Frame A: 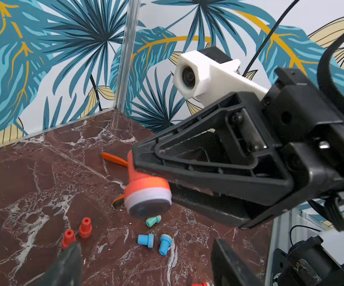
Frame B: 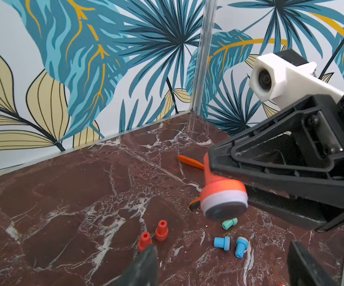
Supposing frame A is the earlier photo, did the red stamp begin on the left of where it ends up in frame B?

Yes.

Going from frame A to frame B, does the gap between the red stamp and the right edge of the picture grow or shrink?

Shrink.

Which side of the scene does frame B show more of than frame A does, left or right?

Left.

